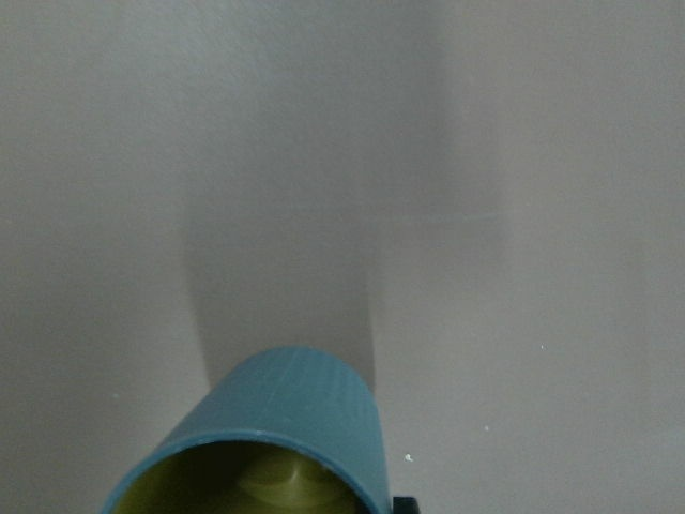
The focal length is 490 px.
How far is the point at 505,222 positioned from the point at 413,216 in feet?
0.148

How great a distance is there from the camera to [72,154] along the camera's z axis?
223mm

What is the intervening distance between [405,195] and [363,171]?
0.023 meters

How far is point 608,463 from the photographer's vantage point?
24.7 centimetres

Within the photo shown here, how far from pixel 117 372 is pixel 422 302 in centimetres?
14.5

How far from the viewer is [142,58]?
0.733 ft

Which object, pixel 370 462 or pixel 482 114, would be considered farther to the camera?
pixel 482 114

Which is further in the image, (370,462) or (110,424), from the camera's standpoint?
(110,424)

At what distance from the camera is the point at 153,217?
22.6 centimetres

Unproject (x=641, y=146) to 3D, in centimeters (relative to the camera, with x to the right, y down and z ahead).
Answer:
(14.7, -5.4, 24.3)

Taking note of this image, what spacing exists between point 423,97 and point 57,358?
0.680ft

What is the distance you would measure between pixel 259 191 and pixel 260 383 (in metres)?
0.098

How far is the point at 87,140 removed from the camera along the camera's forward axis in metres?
0.223

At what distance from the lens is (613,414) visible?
0.247 m

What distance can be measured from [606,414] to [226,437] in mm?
204

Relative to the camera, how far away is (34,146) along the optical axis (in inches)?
8.71

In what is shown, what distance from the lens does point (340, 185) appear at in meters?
0.232

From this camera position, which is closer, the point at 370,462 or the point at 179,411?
the point at 370,462

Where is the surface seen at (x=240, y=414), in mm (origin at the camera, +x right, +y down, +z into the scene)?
(-29, 44, 137)

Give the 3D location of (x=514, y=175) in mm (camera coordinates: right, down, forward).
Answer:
(82, -39, 239)

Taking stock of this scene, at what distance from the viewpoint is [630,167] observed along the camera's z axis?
0.797ft
